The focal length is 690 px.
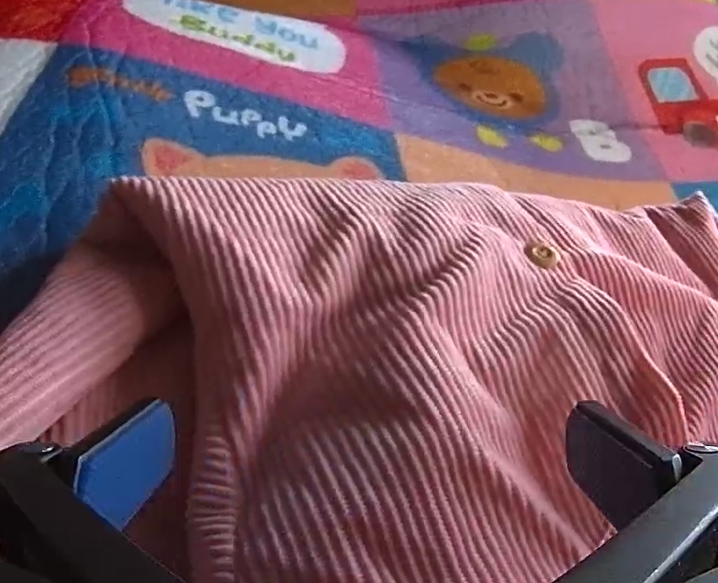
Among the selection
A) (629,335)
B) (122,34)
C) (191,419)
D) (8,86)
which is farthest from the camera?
(122,34)

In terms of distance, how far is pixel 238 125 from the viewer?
0.335 meters

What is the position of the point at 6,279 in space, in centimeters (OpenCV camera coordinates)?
(-12.1, -0.2, 21.5)

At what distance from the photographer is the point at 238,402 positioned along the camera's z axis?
0.174m

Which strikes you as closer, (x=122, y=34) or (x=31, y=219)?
(x=31, y=219)

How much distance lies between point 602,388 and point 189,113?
0.232 metres

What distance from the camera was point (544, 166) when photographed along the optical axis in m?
0.421

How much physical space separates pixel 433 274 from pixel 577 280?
0.199 ft

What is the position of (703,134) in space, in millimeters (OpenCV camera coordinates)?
(261, -115, 464)

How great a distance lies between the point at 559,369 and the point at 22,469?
0.526 feet

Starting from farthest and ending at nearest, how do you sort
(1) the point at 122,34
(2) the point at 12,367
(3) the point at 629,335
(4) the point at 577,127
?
1. (4) the point at 577,127
2. (1) the point at 122,34
3. (3) the point at 629,335
4. (2) the point at 12,367

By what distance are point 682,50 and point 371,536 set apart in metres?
0.512

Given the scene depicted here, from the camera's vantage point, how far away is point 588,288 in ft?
0.769

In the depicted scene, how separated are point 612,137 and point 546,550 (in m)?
0.378

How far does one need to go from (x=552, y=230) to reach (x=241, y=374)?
14.5 cm

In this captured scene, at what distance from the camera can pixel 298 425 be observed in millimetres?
173

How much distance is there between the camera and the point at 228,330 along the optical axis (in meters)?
0.190

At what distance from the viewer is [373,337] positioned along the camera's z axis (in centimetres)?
19.2

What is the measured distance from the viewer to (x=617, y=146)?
1.496 ft

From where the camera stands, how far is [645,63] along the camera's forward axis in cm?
49.9

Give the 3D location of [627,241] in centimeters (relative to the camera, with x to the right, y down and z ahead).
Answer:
(12.1, -2.2, 29.3)

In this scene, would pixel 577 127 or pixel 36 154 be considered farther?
pixel 577 127

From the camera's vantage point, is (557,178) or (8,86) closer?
(8,86)
